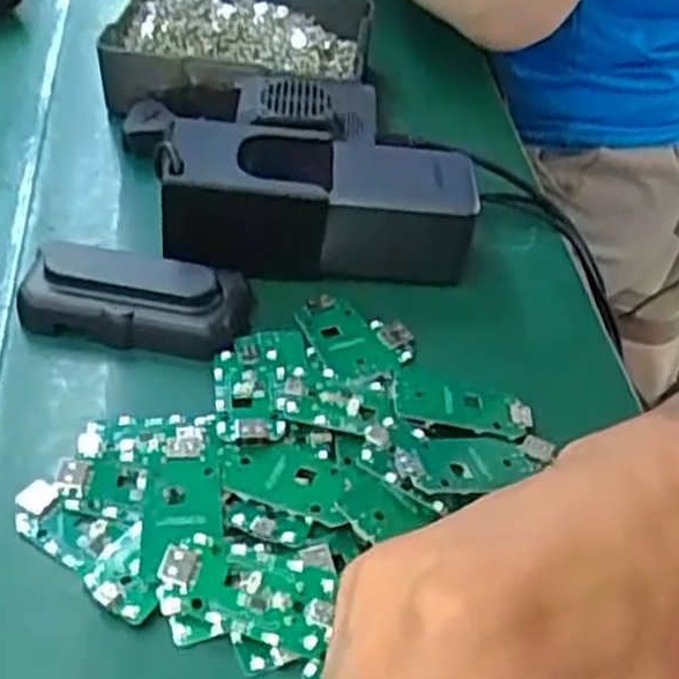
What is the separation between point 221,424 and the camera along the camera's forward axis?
38.3 cm

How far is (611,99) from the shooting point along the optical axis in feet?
2.366

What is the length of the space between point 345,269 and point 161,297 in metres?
0.101

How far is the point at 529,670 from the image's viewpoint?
7.02 inches

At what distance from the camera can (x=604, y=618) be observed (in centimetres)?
18.9

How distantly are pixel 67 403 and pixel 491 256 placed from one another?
0.236m

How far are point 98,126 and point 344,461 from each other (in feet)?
1.054

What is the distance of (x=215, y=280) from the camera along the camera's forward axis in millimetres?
431

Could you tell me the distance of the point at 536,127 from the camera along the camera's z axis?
723 mm

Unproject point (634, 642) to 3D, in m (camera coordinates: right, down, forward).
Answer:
(0.063, 0.065, 0.191)

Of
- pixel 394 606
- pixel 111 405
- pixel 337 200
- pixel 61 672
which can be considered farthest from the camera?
pixel 337 200

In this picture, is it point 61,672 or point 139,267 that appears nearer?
point 61,672

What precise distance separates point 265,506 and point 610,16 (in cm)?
48.5

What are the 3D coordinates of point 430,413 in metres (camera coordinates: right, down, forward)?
(0.040, 0.033, 0.398)

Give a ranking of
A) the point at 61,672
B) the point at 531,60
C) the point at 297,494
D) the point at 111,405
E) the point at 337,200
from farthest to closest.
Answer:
1. the point at 531,60
2. the point at 337,200
3. the point at 111,405
4. the point at 297,494
5. the point at 61,672

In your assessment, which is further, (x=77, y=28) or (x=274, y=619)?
(x=77, y=28)

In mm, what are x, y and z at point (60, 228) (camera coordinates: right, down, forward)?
(-150, -60, 490)

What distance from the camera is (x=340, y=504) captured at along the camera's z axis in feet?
1.161

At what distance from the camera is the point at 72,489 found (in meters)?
0.363

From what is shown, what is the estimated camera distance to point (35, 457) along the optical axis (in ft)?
1.249

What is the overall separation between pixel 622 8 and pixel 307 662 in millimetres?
542

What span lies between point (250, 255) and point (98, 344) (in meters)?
0.088

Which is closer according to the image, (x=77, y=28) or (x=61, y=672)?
(x=61, y=672)
